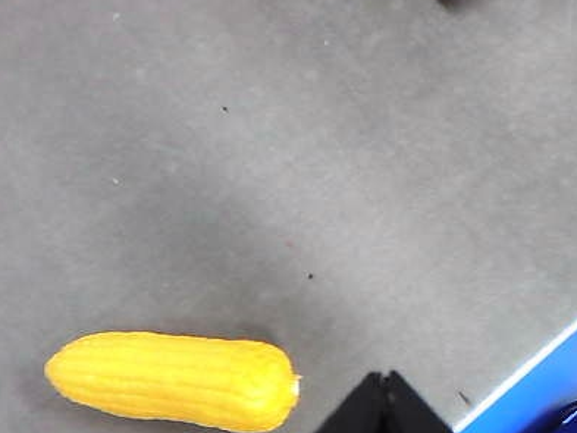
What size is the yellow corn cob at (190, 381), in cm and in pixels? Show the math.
Physical size: about 13.4 cm
Edge pixels: (45, 370), (297, 390)
Apparent size = sqrt((297 - 45)^2 + (390 - 370)^2) = 253 px
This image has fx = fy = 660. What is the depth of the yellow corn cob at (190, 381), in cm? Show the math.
Distance = focal length * physical size / apparent size = 660 * 13.4 / 253 = 35.0 cm
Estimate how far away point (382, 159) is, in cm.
43.5
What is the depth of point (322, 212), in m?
0.42
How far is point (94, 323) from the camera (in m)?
0.39
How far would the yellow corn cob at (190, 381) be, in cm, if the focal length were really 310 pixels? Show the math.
Distance = focal length * physical size / apparent size = 310 * 13.4 / 253 = 16.4 cm
